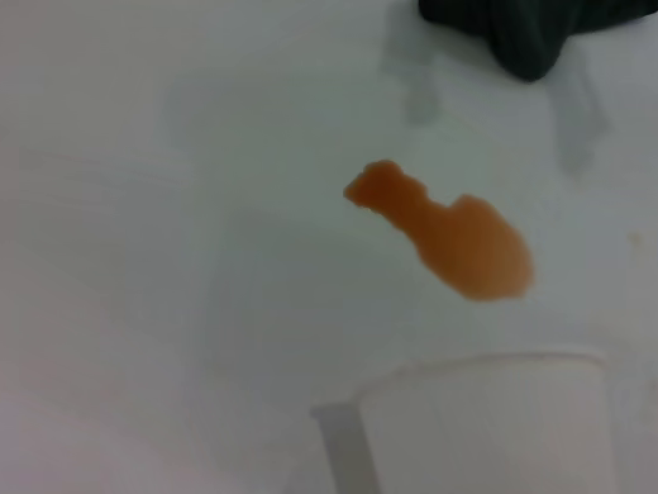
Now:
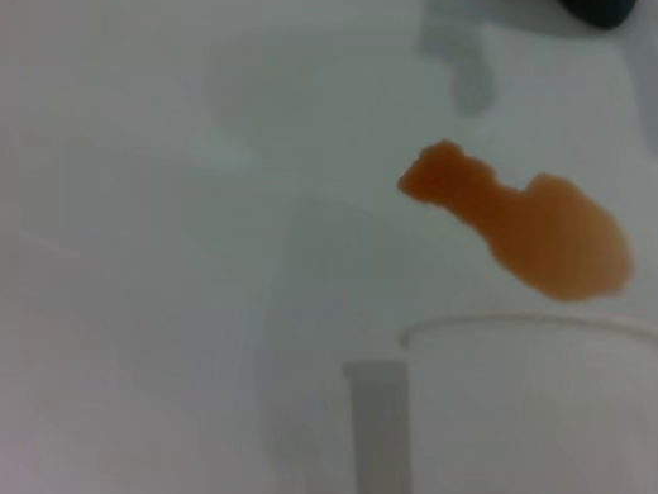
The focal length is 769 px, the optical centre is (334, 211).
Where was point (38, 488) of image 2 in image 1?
[8, 419]
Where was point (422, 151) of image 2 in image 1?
[366, 166]
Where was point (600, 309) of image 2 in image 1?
[505, 309]
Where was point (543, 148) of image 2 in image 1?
[469, 174]
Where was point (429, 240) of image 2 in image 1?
[367, 240]
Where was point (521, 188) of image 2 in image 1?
[448, 204]
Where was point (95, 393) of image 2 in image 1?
[65, 343]
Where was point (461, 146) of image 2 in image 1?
[400, 165]
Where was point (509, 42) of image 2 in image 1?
[448, 84]
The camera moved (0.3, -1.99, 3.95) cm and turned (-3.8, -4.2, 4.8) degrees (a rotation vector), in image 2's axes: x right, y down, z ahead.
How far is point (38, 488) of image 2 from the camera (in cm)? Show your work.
In image 1: (8, 419)
Lens distortion: small
With the camera's turn undone = (8, 419) rotated by (3.8, 4.2, -4.8) degrees = (93, 383)
Disparity in y = 383 − 488 = -105 px
Pixels from centre = 383 − 211 = 172 px
Depth = (focal length × move down − pixels from centre × move ahead) / disparity = (769 × (-1.99) − 172 × 3.95) / (-105) = (-1530.31 − 679.4) / (-105) = -2209.71 / (-105) = 21.0 cm
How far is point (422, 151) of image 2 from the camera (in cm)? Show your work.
In image 1: (366, 166)
Lens distortion: small
With the camera's turn undone = (366, 166) rotated by (3.8, 4.2, -4.8) degrees = (417, 109)
Disparity in y = 109 − 151 = -42 px
Pixels from centre = 109 − 211 = -102 px
Depth = (focal length × move down − pixels from centre × move ahead) / disparity = (769 × (-1.99) − (-102) × 3.95) / (-42) = (-1530.31 − (-402.9)) / (-42) = -1127.41 / (-42) = 26.8 cm
